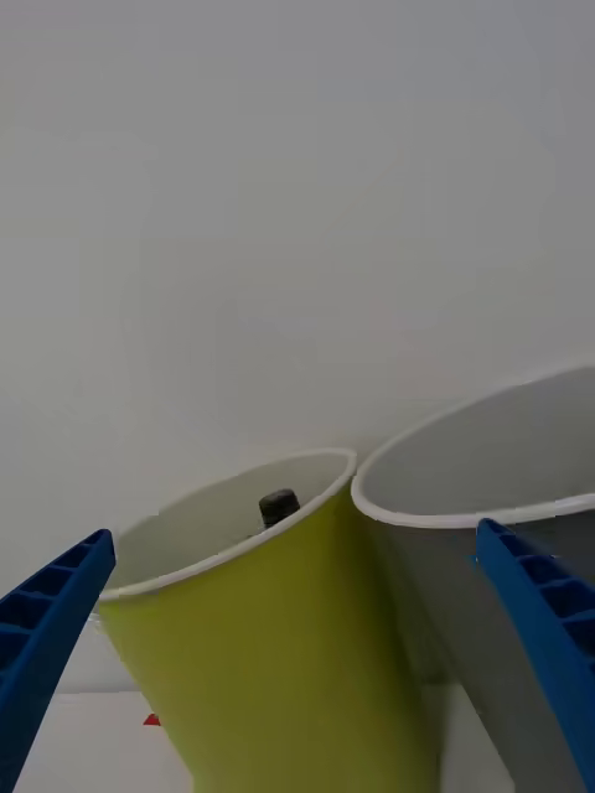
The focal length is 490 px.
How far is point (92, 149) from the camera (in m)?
0.404
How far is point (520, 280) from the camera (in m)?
0.307
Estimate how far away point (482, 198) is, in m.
0.301
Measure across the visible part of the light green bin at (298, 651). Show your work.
Physical span: about 15.9 cm
Edges: (139, 683), (392, 615)
Span in pixels = sqrt((392 - 139)^2 + (683 - 615)^2) = 262 px
